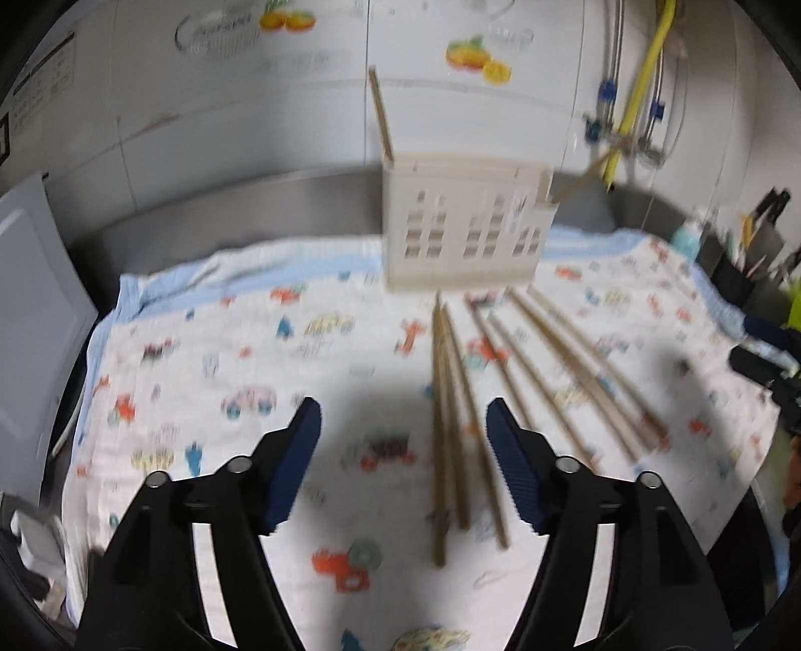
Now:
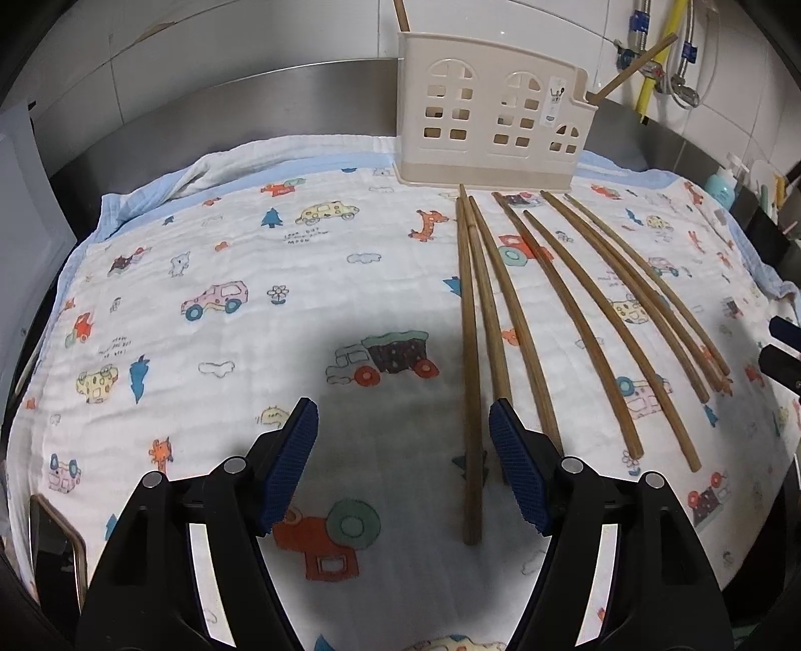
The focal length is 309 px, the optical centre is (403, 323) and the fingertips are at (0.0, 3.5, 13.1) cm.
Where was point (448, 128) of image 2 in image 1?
[426, 247]
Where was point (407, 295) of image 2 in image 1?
[394, 402]
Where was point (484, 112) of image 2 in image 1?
[456, 232]
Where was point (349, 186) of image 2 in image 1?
[345, 295]
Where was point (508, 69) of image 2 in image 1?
[476, 193]
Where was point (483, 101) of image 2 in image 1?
[455, 222]
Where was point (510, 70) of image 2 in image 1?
[478, 194]
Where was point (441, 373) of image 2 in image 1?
[418, 462]
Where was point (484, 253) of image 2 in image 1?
[453, 360]
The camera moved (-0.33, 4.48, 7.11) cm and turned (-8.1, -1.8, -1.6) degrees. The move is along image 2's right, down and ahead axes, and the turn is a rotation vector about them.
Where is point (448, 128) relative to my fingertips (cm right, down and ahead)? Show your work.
In image 1: (426, 247)
Lens distortion: too large to triangulate
Depth ≈ 22.0 cm
Right of the camera ≈ 3.7 cm
Down from the camera ≈ -16.3 cm
Offset = (right, down, depth) - fingertips = (3.7, -16.3, 22.0) - (0.0, 3.5, 13.1) = (3.7, -19.8, 8.9) cm
Between the fingers? no
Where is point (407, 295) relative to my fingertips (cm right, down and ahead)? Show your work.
In image 1: (394, 402)
Lens distortion: small
Corrected for the turn = (394, 402) rotated by (8.1, 1.8, 1.6) degrees = (402, 357)
Shift in y = 357 - 295 = 62 px
Pixels from centre = 357 - 323 = 34 px
Depth = (focal length × move down - pixels from centre × move ahead) / shift = (309 × 4.48 - 34 × 7.11) / 62 = (1384.32 - 241.74) / 62 = 1142.58 / 62 = 18.4 cm
Right of the camera = (x - centre x) × depth / focal length = (407 - 403) × 18.4 / 309 = 0.2 cm
Down from the camera = (y - centre y) × depth / focal length = (295 - 323) × 18.4 / 309 = -1.7 cm
Offset = (right, down, depth) - fingertips = (0.2, -1.7, 18.4) - (0.0, 3.5, 13.1) = (0.2, -5.2, 5.3) cm
Between the fingers? no
